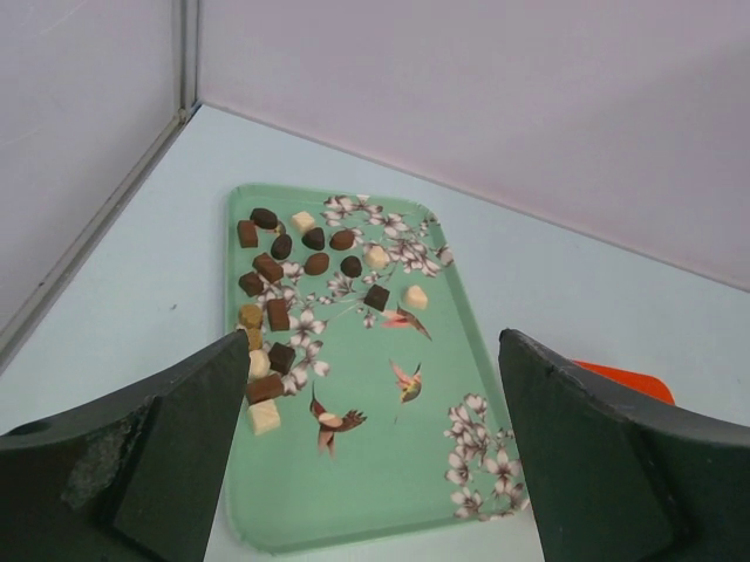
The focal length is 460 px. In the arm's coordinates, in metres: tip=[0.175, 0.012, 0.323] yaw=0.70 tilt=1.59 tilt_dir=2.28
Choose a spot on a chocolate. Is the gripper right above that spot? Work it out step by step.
Chocolate: at (264, 264)
Where the gripper would land: (263, 540)
Gap right in the image ~ -0.046 m
Gap up in the image ~ 0.288 m
Image right, in the arm's axes = (cos(yaw), sin(yaw)) = (cos(0.70), sin(0.70)) = (0.765, 0.644)
Image up, in the arm's axes = (-sin(yaw), cos(yaw)) = (-0.644, 0.765)
Move = gap right * image right + gap up * image up = -0.046 * (0.765, 0.644) + 0.288 * (-0.644, 0.765) = (-0.221, 0.191) m
Goal = tip + move = (0.175, 0.012) + (-0.221, 0.191) = (-0.046, 0.203) m
Length of the move = sqrt((-0.221)**2 + 0.191**2) = 0.292 m
Lined up (within 0.02 m)? 0.292 >= 0.02, so no
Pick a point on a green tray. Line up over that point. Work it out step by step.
Green tray: at (420, 473)
Where the gripper would land: (263, 540)
Gap right in the image ~ 0.144 m
Gap up in the image ~ 0.068 m
Image right, in the arm's axes = (cos(yaw), sin(yaw)) = (cos(0.70), sin(0.70)) = (0.765, 0.644)
Image up, in the arm's axes = (-sin(yaw), cos(yaw)) = (-0.644, 0.765)
Move = gap right * image right + gap up * image up = 0.144 * (0.765, 0.644) + 0.068 * (-0.644, 0.765) = (0.066, 0.145) m
Goal = tip + move = (0.175, 0.012) + (0.066, 0.145) = (0.241, 0.157) m
Length of the move = sqrt(0.066**2 + 0.145**2) = 0.159 m
Lined up before the move (within 0.02 m)? 0.159 >= 0.02, so no
